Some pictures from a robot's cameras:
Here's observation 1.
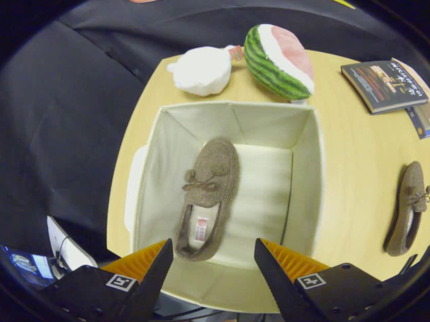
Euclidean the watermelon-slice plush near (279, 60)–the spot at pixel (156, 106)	14.2 inches
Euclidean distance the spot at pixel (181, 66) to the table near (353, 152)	17.4 inches
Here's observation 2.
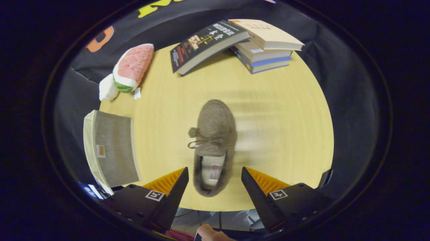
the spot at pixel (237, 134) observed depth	10.1 inches
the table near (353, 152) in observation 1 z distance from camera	10.2 inches
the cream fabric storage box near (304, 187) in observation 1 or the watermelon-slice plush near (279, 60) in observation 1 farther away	The watermelon-slice plush
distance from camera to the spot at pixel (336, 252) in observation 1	8.2 inches
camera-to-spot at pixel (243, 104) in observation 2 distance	10.7 inches
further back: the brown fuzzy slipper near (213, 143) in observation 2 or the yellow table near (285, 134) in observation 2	The yellow table
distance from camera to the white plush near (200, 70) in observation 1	12.3 inches
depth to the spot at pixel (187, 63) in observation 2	10.3 inches
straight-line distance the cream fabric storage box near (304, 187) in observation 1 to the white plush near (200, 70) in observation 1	12.9 inches
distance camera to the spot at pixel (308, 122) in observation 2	9.2 inches
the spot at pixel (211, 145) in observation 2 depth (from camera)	7.3 inches
